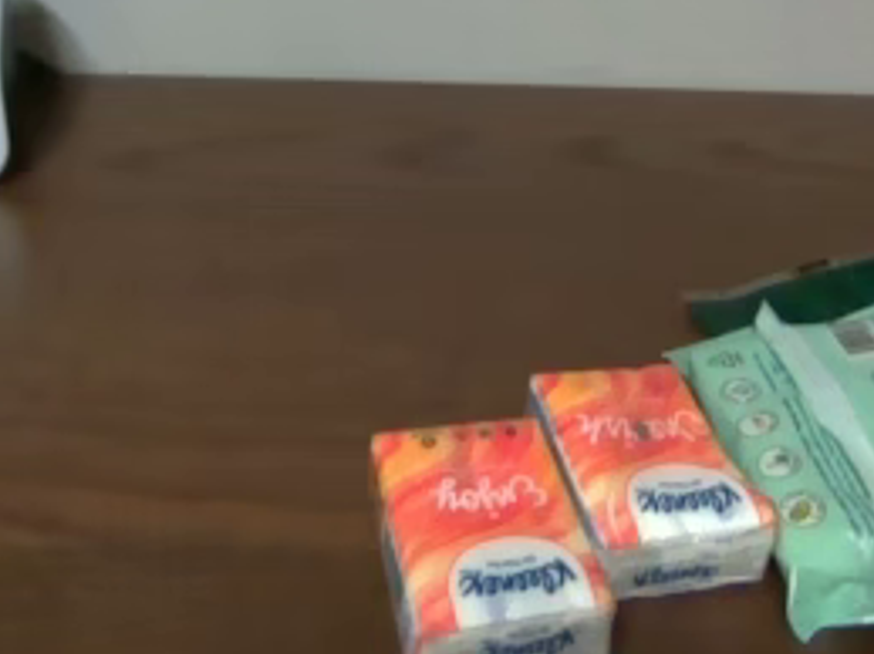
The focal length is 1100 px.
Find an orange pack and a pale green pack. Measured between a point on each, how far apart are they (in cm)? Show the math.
Orange pack: pixel (501, 591), depth ≈ 27.6 cm
Pale green pack: pixel (852, 436), depth ≈ 33.1 cm
Offset in the image plane ≈ 11.5 cm
Depth offset = 33.1 - 27.6 = 5.5 cm
Total distance = √(offset in the image plane² + depth offset²) = √(11.5² + 5.5²) = 12.7 cm
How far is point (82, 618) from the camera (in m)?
0.300
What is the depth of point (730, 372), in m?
0.369
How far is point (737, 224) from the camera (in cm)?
49.4
